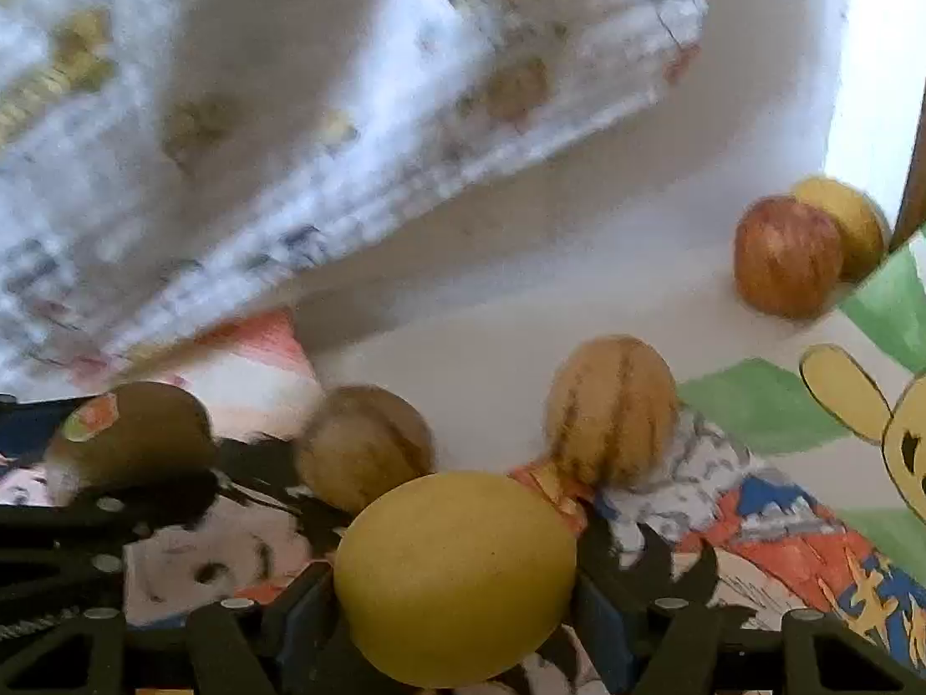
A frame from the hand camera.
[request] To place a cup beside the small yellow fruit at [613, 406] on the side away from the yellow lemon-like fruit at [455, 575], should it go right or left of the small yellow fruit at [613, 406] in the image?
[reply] right
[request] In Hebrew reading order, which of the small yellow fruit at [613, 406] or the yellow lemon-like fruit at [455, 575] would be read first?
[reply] the small yellow fruit
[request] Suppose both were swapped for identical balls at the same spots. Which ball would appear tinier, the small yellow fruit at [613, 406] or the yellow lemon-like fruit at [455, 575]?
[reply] the small yellow fruit
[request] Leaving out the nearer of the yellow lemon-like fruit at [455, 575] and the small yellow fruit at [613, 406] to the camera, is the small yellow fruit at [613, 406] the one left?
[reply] yes
